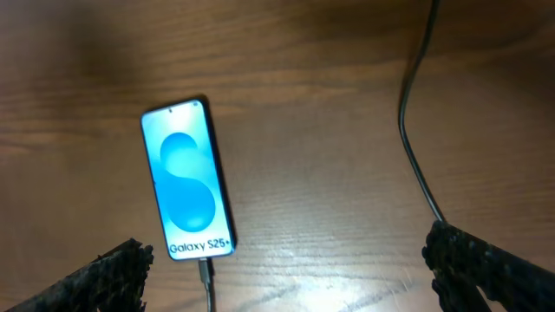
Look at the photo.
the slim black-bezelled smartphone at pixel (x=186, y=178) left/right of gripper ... left
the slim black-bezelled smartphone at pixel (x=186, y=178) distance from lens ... 28 centimeters
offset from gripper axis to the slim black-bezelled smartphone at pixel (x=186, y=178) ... 9 centimeters left / 7 centimeters down
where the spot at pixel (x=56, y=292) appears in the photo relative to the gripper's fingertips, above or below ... below
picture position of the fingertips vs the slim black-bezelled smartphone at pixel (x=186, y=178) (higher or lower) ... lower
